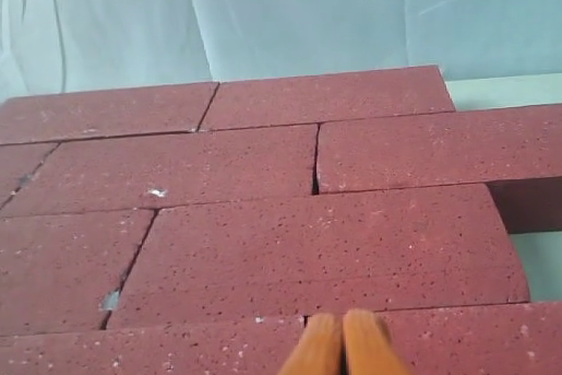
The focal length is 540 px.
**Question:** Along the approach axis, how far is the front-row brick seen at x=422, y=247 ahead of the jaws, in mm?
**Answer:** 204 millimetres.

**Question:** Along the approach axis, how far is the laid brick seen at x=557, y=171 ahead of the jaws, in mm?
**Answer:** 275 millimetres.

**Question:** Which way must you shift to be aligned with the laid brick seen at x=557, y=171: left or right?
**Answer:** Right.

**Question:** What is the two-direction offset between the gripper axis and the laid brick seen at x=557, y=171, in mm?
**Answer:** Right by 156 millimetres; down by 39 millimetres.

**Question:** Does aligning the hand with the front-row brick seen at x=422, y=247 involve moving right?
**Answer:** Yes.

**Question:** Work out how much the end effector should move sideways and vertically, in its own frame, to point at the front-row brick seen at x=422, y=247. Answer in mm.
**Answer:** Right by 50 millimetres; down by 68 millimetres.

